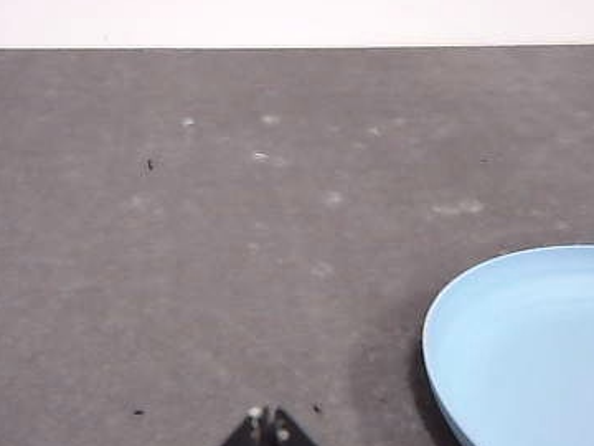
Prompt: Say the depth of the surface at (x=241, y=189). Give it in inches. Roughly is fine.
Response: Roughly 19 in.

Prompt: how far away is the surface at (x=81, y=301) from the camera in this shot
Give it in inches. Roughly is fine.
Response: Roughly 14 in.

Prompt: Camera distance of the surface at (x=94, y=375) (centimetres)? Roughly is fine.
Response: Roughly 31 cm.

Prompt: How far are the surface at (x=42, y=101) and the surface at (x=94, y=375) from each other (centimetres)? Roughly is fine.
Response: Roughly 35 cm.

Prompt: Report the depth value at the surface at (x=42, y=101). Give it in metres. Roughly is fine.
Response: Roughly 0.60 m.

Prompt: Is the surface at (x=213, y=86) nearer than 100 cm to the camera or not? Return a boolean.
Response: True

